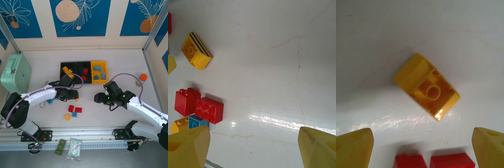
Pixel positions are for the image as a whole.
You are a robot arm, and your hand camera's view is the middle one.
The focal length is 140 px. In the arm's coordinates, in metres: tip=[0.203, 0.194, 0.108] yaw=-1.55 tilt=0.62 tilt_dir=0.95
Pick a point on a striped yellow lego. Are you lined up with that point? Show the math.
Striped yellow lego: at (196, 51)
Where the gripper would land if lowered straight down: (290, 102)
Gap right in the image ≈ -0.157 m
Gap up in the image ≈ 0.072 m
Image right, in the arm's axes = (cos(yaw), sin(yaw)) = (cos(-1.55), sin(-1.55)) = (0.021, -1.000)
Image up, in the arm's axes = (-sin(yaw), cos(yaw)) = (1.000, 0.021)
Move = gap right × image right + gap up × image up = -0.157 × (0.021, -1.000) + 0.072 × (1.000, 0.021) = (0.069, 0.159) m
Target = tip + move = (0.203, 0.194) + (0.069, 0.159) = (0.272, 0.353) m
Distance to move = √(0.069² + 0.159²) = 0.173 m
Lined up (within 0.02 m)? 0.173 ≥ 0.02, so no
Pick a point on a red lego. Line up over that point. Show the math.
Red lego: at (209, 109)
Where the gripper would land if lowered straight down: (290, 102)
Gap right in the image ≈ -0.127 m
Gap up in the image ≈ -0.022 m
Image right, in the arm's axes = (cos(yaw), sin(yaw)) = (cos(-1.55), sin(-1.55)) = (0.021, -1.000)
Image up, in the arm's axes = (-sin(yaw), cos(yaw)) = (1.000, 0.021)
Move = gap right × image right + gap up × image up = -0.127 × (0.021, -1.000) + (-0.022) × (1.000, 0.021) = (-0.025, 0.127) m
Target = tip + move = (0.203, 0.194) + (-0.025, 0.127) = (0.178, 0.321) m
Distance to move = √((-0.025)² + 0.127²) = 0.129 m
Lined up to begin with (within 0.02 m)? 0.129 ≥ 0.02, so no
